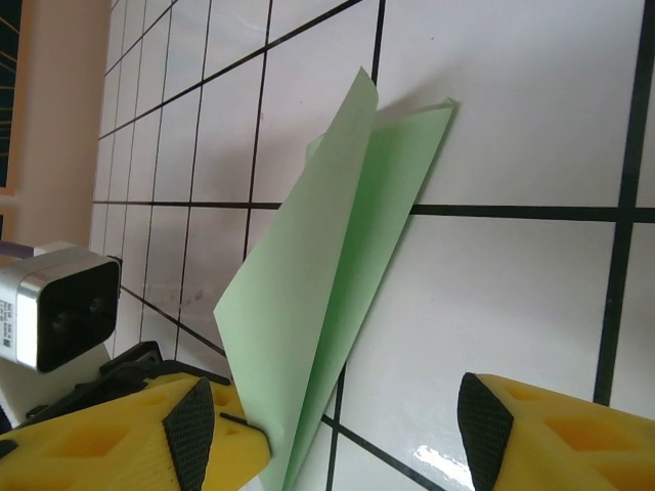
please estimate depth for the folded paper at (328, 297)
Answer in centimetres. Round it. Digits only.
16
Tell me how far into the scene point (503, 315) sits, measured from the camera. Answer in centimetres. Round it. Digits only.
13
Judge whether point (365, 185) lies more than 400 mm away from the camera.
No
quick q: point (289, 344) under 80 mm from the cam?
No
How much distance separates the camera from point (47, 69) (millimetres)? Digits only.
641
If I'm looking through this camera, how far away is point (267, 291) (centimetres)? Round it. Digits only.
15
